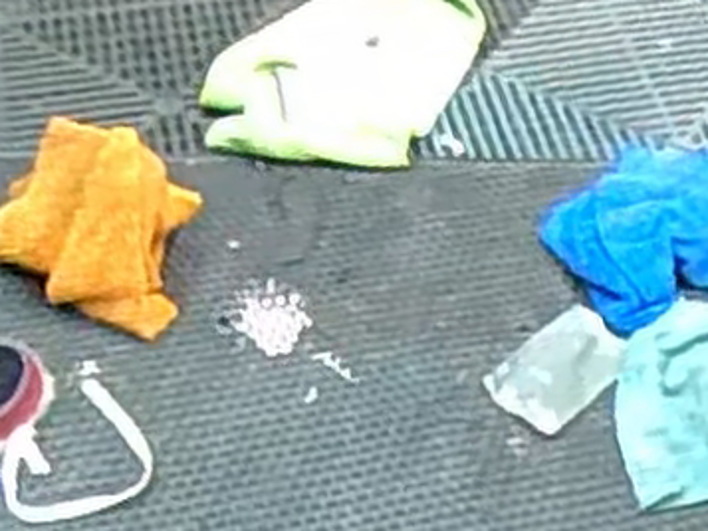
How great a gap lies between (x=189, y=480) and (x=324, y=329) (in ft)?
0.49

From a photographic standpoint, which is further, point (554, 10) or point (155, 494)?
point (554, 10)

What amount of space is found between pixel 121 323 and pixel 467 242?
0.874 ft

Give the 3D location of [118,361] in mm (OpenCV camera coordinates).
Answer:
(-166, 67, 1055)

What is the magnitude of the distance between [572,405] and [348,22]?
0.41 meters

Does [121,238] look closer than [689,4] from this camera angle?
Yes

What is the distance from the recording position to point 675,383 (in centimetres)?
102.1

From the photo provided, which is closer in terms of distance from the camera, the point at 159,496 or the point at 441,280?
the point at 159,496

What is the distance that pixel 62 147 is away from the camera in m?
1.09

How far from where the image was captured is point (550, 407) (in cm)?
103.2

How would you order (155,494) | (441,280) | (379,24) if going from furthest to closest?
(379,24) → (441,280) → (155,494)

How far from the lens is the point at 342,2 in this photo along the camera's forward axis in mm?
1275

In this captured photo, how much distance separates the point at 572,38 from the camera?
4.187 ft

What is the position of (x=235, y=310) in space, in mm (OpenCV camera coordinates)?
(-87, 32, 1088)

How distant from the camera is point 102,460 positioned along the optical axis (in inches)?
39.48

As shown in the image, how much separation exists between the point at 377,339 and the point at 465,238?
119 mm

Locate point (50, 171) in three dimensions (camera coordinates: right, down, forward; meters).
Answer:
(-0.219, -0.068, 1.081)

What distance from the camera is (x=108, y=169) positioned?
3.552 feet

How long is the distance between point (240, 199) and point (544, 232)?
0.767 feet

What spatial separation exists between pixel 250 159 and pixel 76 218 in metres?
0.17

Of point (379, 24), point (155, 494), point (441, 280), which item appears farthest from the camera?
point (379, 24)

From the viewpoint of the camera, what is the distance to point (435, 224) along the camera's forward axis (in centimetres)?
114.0

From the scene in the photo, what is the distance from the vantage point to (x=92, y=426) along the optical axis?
3.336 feet
